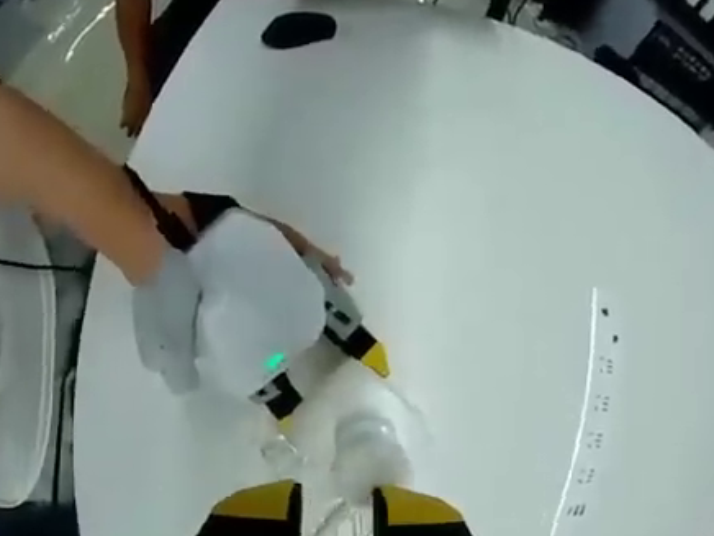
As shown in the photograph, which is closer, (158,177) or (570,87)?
(158,177)

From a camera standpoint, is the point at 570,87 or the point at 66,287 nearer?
the point at 66,287

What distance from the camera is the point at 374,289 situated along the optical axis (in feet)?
1.051

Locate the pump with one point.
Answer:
(366, 446)

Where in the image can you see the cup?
(333,523)

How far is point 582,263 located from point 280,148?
0.359 metres

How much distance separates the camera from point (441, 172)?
356 mm

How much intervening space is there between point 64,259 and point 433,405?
423mm

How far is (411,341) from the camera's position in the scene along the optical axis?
0.310 metres

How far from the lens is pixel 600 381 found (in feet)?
1.015

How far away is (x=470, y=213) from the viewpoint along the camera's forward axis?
34.6 centimetres

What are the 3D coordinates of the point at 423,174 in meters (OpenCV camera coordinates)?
(0.070, -0.100, 0.354)

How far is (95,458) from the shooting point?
253mm

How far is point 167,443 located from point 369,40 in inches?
21.56

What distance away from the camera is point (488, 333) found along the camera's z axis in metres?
0.315

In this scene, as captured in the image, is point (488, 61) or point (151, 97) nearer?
point (488, 61)

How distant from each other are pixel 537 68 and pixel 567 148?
0.159 m

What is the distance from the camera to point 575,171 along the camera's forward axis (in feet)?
1.231

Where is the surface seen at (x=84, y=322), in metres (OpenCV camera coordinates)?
(-0.298, 0.047, 0.292)
